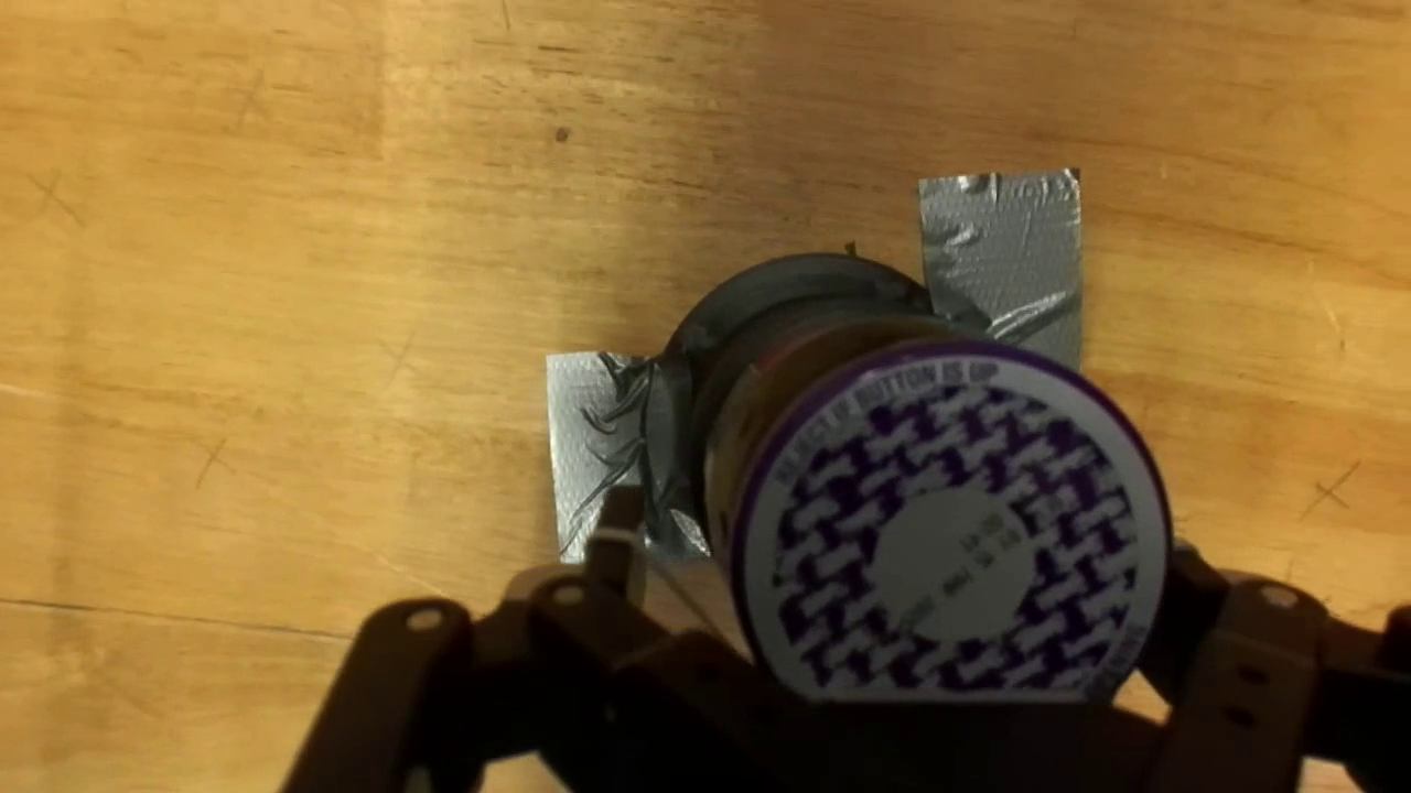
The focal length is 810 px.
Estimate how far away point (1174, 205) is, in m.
0.25
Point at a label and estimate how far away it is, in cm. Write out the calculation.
Pixel: (952, 538)
Edges: (737, 520), (1169, 523)
Size in pixels = √((1169 - 737)² + (523 - 520)²) = 432 px
True size ≈ 6.4 cm
Distance from the camera = focal length · true size / size in pixels = 810 · 6.4 / 432 = 12.0 cm
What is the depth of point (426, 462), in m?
0.26
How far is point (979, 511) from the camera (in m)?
0.12
